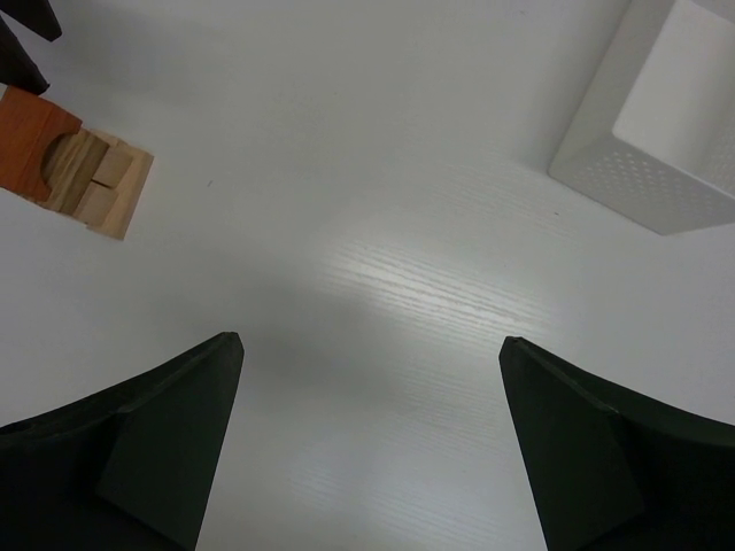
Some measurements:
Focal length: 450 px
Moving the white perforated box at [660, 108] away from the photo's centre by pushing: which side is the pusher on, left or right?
left
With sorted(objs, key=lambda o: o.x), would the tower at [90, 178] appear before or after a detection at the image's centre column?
before
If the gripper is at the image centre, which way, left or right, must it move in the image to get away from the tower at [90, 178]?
right
